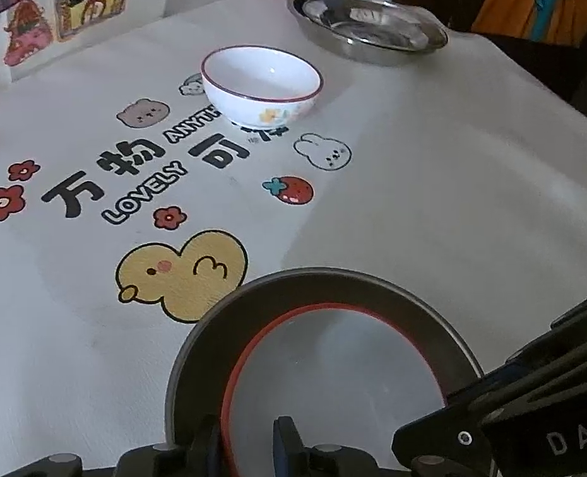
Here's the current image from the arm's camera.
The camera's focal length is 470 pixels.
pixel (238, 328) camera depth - 15.9 cm.
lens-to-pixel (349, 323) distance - 17.7 cm.
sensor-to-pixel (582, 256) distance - 33.4 cm.
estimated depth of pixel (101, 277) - 23.1 cm.
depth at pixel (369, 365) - 17.8 cm.
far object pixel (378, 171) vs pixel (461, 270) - Pixel (378, 171).
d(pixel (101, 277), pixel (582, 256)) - 35.1 cm.
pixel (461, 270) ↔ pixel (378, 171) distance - 9.5 cm.
